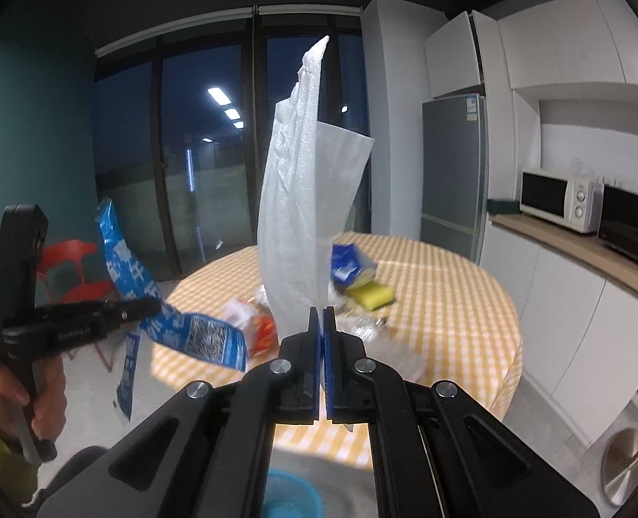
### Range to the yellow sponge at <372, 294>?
46.2 cm

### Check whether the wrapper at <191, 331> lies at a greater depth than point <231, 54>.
No

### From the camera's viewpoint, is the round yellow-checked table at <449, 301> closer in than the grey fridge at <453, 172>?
Yes

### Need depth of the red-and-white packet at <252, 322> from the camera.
33.1 cm

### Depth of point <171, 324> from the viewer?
23.8 cm

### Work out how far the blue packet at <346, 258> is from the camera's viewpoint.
45.8 cm

